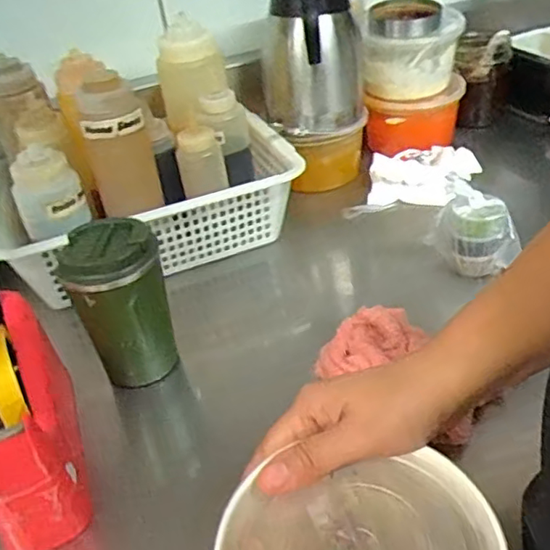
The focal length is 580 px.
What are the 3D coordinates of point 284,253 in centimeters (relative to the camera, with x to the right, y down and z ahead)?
(1.1, -2.6, 71.1)

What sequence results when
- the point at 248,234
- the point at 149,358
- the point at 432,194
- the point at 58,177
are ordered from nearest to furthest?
the point at 149,358 → the point at 58,177 → the point at 248,234 → the point at 432,194

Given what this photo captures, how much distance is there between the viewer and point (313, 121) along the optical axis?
29.04 inches

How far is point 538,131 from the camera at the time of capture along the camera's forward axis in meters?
0.89

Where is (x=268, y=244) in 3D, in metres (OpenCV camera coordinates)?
(-0.008, -0.037, 0.707)

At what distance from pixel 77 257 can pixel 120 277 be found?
41 mm

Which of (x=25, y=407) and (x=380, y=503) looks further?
(x=25, y=407)

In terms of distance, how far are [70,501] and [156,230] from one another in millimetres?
295

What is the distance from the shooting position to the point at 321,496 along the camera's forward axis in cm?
31.2

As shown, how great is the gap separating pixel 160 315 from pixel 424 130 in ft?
1.75

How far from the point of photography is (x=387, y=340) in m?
0.51

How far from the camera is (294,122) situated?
0.74m

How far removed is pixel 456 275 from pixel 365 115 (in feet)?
0.85

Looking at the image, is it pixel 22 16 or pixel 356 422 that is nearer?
pixel 356 422

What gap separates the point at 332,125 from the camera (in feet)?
2.45

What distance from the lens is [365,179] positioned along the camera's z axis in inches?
32.61

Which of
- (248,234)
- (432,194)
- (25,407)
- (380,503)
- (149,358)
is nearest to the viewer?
(380,503)

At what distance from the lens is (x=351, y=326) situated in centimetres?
52.9

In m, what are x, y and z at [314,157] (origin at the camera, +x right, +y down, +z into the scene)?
(0.052, -0.154, 0.764)

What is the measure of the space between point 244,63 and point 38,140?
326mm

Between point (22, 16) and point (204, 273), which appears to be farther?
point (22, 16)

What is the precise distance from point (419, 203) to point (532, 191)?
238 millimetres

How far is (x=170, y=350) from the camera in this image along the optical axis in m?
0.54
